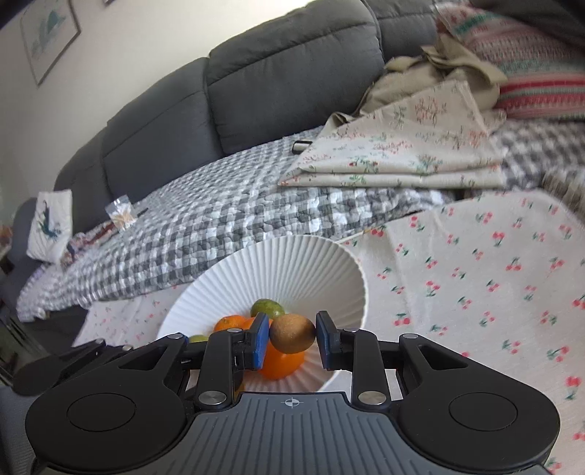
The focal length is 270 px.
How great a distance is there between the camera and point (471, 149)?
27.3cm

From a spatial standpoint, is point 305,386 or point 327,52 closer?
point 305,386

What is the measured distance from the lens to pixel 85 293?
18.99 inches

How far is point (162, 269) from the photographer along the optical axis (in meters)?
0.400

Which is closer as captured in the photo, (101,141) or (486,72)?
(486,72)

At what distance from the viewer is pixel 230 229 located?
1.235 feet

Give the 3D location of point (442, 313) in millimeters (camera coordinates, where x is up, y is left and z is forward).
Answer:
(-50, -121, 196)

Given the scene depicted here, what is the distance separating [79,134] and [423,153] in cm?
162.8

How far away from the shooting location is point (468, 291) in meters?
0.196

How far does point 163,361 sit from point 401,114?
47.2 cm

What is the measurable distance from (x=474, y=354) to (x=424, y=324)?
0.051 metres

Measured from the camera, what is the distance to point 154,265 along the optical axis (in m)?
0.409

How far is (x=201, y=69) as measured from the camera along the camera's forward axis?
79.1cm

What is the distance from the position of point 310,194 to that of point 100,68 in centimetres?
141.1

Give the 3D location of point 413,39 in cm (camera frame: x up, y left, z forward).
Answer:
(60.6, -34.0, 54.4)

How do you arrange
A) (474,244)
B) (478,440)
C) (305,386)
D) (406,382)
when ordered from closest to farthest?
(478,440)
(406,382)
(305,386)
(474,244)

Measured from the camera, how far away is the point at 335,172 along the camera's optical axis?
342mm

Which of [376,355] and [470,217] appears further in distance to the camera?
[470,217]

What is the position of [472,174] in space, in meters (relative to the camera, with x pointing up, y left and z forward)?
(0.090, -0.208, 0.258)

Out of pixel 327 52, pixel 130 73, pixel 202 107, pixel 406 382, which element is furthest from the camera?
pixel 130 73

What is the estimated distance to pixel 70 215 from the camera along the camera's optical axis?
3.225ft

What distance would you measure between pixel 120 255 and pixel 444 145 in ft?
1.910

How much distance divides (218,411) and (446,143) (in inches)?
15.50
